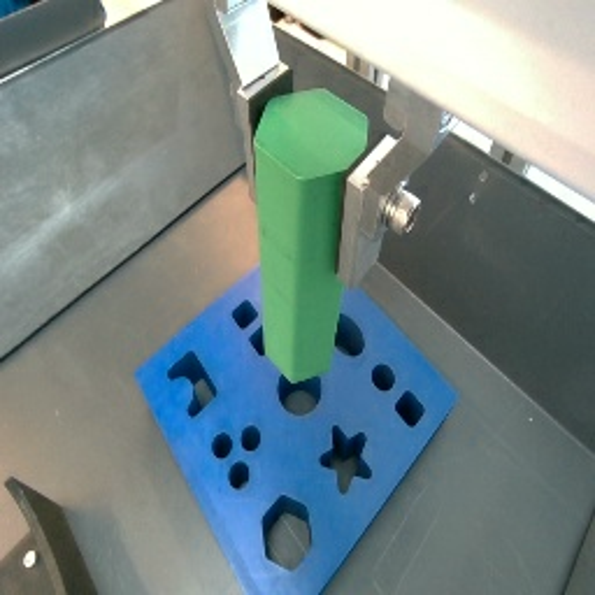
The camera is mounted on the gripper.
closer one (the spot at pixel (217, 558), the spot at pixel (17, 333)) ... The spot at pixel (217, 558).
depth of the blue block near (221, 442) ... 341 millimetres.
